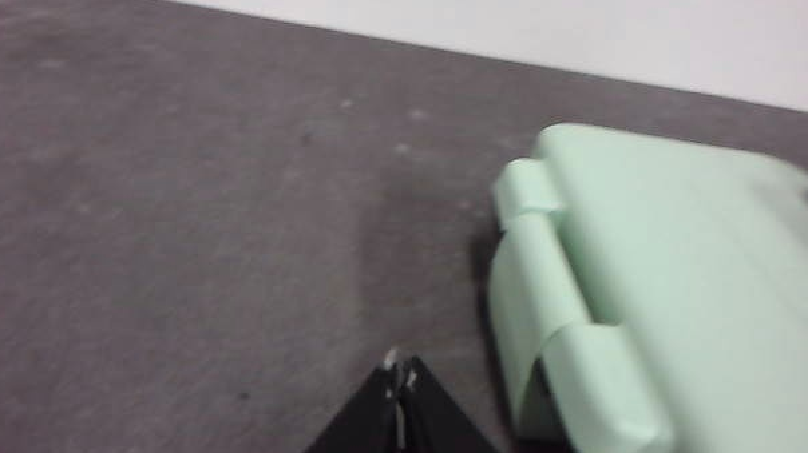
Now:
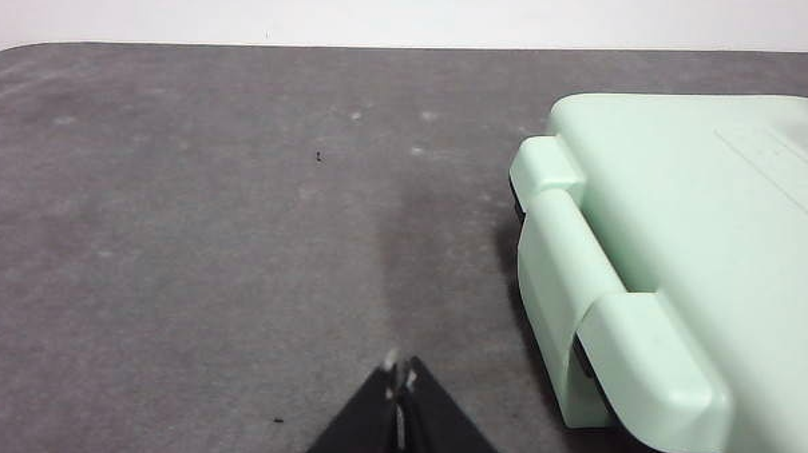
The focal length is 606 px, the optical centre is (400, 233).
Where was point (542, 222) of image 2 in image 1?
[519, 244]
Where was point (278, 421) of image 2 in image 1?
[245, 396]
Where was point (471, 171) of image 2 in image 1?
[453, 177]
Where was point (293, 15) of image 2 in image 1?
out of view
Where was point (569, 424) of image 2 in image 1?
[519, 434]
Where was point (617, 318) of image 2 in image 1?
[579, 347]
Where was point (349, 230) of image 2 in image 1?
[330, 219]
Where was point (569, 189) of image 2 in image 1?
[548, 214]
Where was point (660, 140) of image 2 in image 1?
[638, 181]
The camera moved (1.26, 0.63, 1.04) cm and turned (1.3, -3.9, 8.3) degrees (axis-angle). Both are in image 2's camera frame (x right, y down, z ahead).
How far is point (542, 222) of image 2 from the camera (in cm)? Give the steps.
Same point in image 1: (519, 244)
Lens distortion: small
Corrected for the turn = (519, 244) rotated by (-1.3, 3.9, -8.3) degrees = (564, 237)
Shift in x = 564 - 542 = 22 px
Pixels from centre = 564 - 400 = 164 px
Depth = (focal length * move right - pixels from centre * move ahead) / shift = (606 * 1.26 - 164 * 1.04) / 22 = (763.56 - 170.56) / 22 = 593 / 22 = 27.0 cm
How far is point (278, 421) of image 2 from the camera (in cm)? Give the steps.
Same point in image 1: (245, 396)
Lens distortion: small
Corrected for the turn = (245, 396) rotated by (-1.3, 3.9, -8.3) degrees = (313, 426)
Shift in x = 313 - 278 = 35 px
Pixels from centre = 313 - 400 = -87 px
Depth = (focal length * move right - pixels from centre * move ahead) / shift = (606 * 1.26 - (-87) * 1.04) / 35 = (763.56 - (-90.48)) / 35 = 854.04 / 35 = 24.4 cm
